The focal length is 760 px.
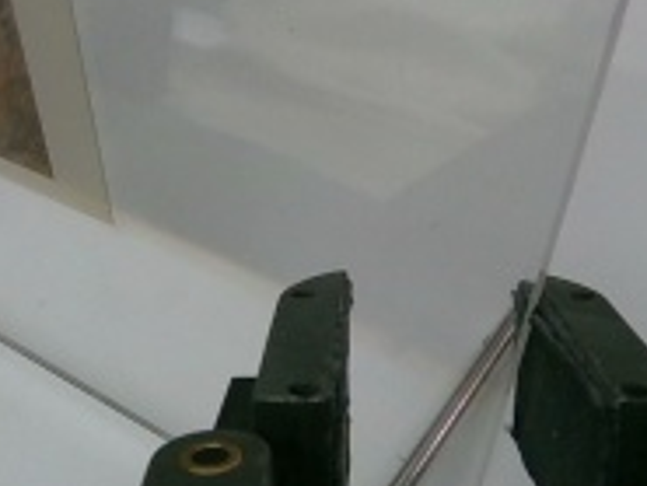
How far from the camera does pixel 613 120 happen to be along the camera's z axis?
22.1 centimetres

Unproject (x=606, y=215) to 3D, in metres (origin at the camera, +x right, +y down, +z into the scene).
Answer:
(0.074, -0.007, 0.196)

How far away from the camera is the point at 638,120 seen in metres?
0.220

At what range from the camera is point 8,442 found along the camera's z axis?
16.6cm

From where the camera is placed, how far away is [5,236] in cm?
21.4

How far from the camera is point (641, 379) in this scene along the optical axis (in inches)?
2.94

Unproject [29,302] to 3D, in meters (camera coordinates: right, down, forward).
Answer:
(-0.074, 0.015, 0.198)

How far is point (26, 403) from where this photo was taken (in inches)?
6.83

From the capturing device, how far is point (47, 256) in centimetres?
20.8

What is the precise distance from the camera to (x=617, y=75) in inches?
9.25

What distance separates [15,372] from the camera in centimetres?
18.0
